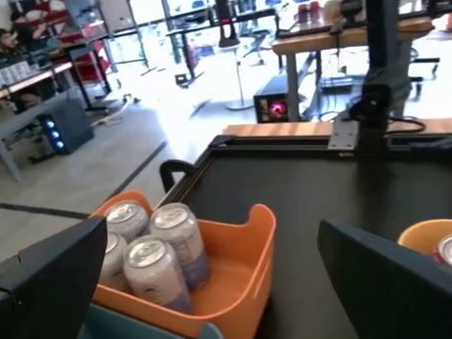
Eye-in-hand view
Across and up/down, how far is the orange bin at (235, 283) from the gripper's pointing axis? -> Shift 64 mm right and 254 mm down.
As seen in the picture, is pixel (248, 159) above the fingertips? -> Yes.
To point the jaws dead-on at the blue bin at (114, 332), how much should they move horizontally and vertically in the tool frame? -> The gripper should go 106 mm left and 281 mm down.
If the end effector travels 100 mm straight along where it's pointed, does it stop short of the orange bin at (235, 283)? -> Yes.
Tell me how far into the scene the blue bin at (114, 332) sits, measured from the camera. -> 421 mm from the camera.
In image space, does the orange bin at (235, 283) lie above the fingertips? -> No.
